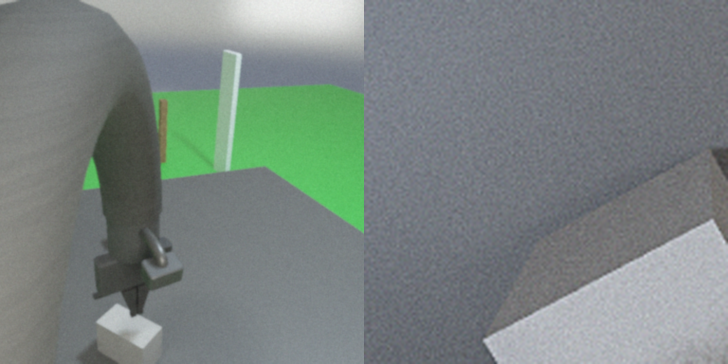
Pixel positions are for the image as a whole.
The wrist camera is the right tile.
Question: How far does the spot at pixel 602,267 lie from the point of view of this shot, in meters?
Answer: About 0.18 m.

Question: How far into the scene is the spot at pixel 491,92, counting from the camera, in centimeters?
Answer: About 23 cm.

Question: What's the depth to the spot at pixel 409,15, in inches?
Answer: About 9 in.

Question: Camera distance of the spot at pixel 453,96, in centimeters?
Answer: About 23 cm.

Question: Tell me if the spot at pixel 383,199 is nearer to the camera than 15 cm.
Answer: Nope.

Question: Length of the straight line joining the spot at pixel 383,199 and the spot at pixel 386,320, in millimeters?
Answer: About 32 mm.

